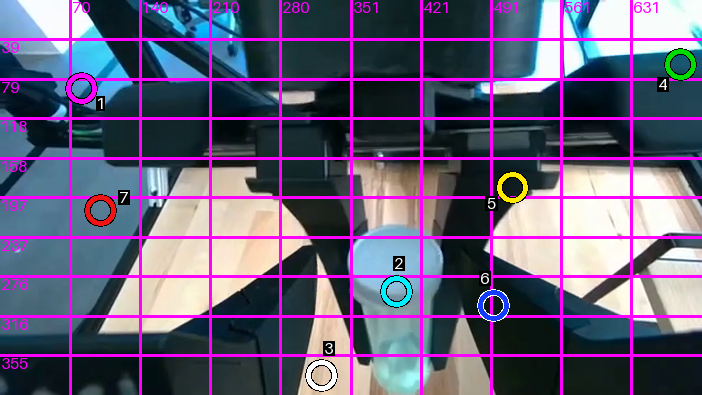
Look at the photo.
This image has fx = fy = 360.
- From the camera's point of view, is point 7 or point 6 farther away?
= point 7
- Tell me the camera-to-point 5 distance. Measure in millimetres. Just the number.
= 110
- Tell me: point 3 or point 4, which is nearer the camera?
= point 4
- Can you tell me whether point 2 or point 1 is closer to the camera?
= point 2
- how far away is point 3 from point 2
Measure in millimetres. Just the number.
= 315
